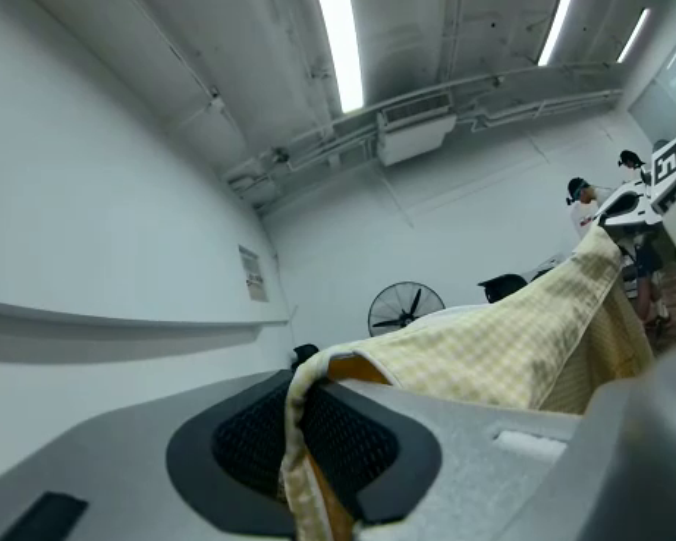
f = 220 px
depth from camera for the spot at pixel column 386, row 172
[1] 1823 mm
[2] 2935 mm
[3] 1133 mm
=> 2
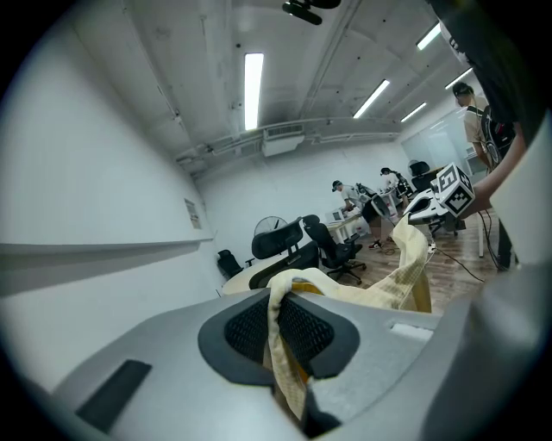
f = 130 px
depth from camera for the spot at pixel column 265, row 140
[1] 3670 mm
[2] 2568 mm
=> 2
